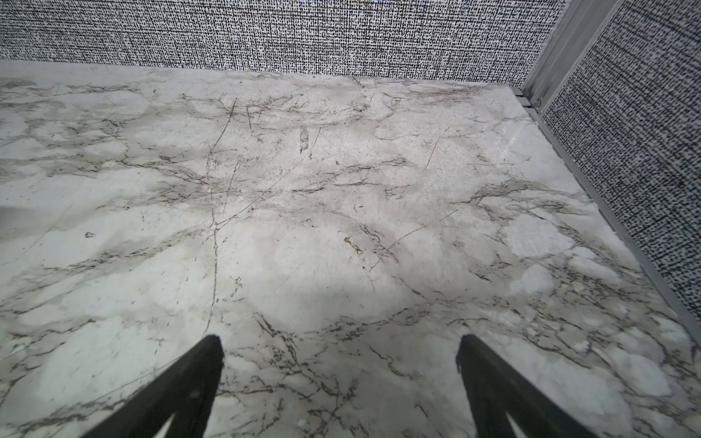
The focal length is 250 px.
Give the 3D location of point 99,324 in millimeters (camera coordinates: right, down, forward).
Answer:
(-161, 69, 162)

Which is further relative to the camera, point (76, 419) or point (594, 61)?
point (594, 61)

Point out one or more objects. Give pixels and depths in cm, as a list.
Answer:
- marble table (341, 189): 24.1 cm

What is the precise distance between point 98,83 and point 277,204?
0.358m

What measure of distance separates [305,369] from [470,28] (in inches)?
17.26

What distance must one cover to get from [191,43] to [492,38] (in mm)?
450

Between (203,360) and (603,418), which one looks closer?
(203,360)

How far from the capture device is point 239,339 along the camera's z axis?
160mm

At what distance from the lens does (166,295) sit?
0.175 m

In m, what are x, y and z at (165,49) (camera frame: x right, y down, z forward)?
(-0.276, -0.238, 0.382)

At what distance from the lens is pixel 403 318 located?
17.1 cm

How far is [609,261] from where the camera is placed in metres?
0.202

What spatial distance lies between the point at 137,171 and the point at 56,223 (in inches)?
2.81

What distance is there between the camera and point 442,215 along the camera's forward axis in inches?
8.92

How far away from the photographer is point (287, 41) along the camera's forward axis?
366 mm

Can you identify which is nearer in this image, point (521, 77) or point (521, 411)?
point (521, 411)

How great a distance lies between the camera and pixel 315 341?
0.161 meters

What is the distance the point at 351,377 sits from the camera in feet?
0.491
